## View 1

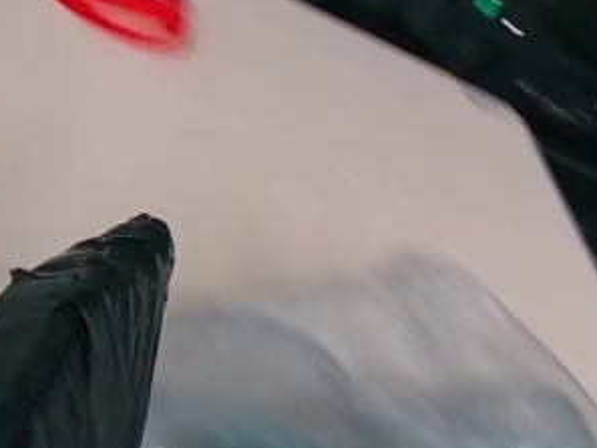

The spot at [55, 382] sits 67 millimeters from the camera.
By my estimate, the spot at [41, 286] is 79 millimeters from the camera.
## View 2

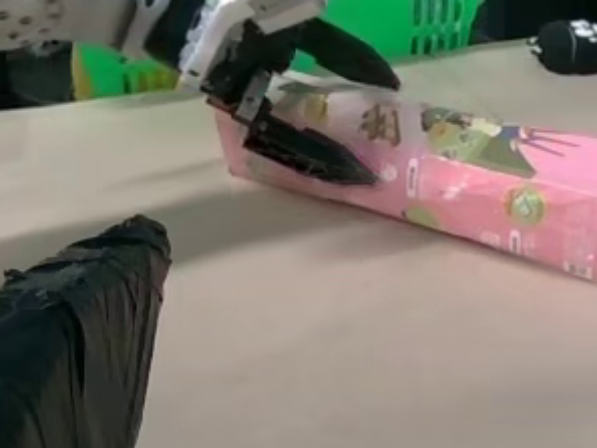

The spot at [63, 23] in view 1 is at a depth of 427 millimeters.
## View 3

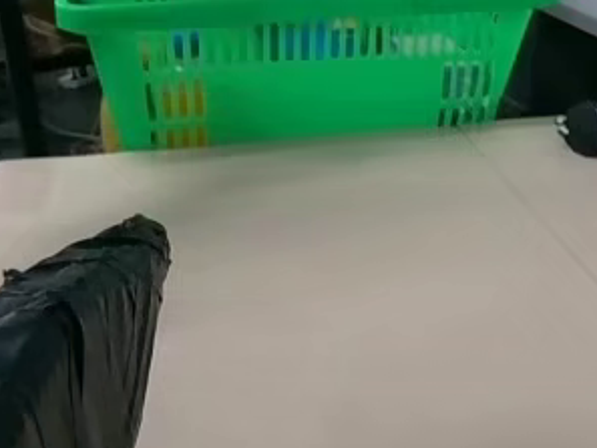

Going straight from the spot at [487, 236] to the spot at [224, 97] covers 237 millimeters.
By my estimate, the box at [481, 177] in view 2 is 394 millimeters from the camera.
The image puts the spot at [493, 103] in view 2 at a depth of 581 millimeters.
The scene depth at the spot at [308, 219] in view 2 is 464 millimeters.
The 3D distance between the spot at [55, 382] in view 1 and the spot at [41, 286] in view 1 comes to 14 millimeters.
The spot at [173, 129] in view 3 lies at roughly 637 millimeters from the camera.
